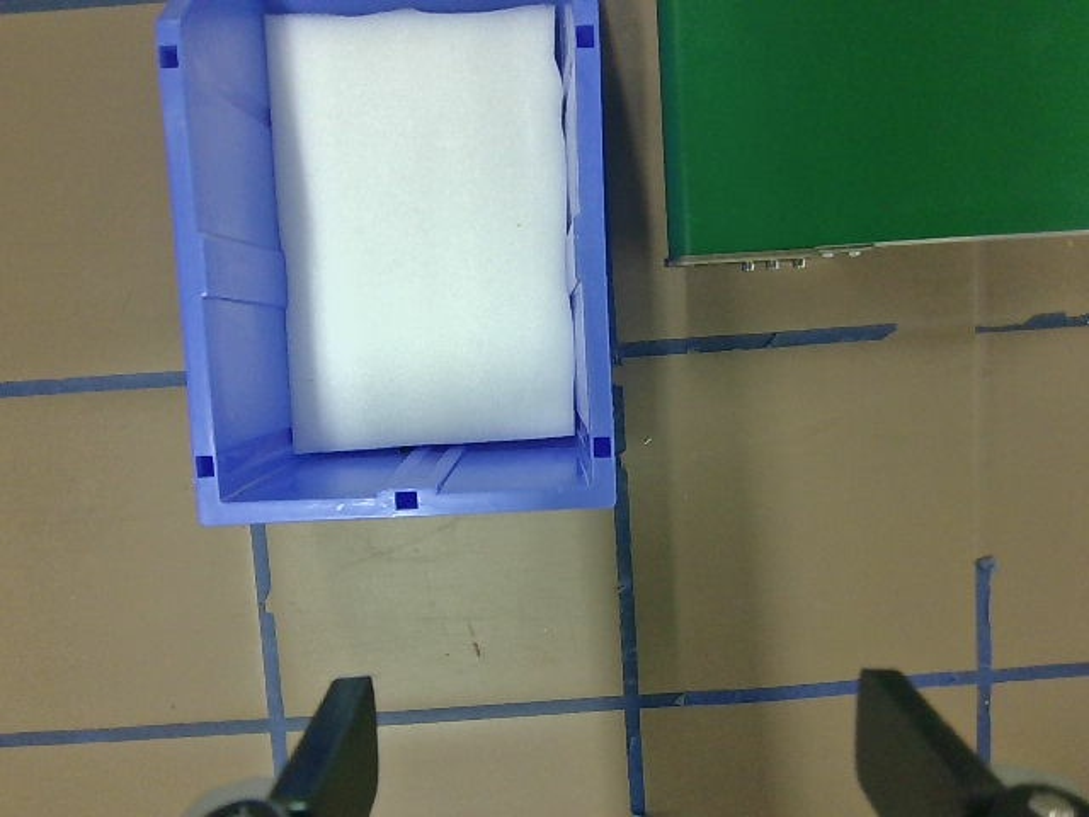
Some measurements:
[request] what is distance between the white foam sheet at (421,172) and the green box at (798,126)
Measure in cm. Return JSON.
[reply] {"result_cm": 21.6}
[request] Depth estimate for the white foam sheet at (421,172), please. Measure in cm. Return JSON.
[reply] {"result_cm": 46.9}
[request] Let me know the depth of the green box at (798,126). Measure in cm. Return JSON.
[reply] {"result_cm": 42.8}
